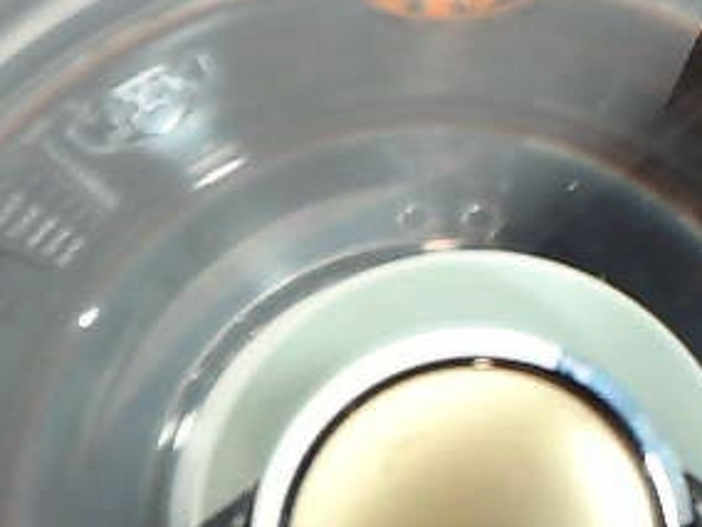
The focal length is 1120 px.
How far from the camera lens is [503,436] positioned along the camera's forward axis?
0.129 m

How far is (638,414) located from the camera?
130 mm

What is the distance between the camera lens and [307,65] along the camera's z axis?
0.667 feet

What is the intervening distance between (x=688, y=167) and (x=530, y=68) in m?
0.034

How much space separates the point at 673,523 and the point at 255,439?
0.059 meters

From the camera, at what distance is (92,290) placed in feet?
0.682

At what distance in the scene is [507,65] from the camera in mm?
203

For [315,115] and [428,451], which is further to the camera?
[315,115]

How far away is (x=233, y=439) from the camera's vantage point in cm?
16.0

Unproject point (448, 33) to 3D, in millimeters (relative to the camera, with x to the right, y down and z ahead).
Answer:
(18, -41, 202)

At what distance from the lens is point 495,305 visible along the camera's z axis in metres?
0.162

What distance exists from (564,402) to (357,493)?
2.6 cm

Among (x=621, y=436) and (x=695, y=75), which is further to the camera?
(x=695, y=75)

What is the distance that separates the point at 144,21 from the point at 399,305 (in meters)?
0.073

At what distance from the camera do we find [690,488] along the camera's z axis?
0.433 feet

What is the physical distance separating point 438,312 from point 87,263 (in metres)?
0.075

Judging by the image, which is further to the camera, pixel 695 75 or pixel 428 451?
pixel 695 75

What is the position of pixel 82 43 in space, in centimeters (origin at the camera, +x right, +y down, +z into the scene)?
(-4.5, -3.7, 19.9)

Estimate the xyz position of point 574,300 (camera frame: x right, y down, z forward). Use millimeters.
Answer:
(34, 6, 166)

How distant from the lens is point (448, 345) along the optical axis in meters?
0.133

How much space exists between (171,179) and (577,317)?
8.1 centimetres
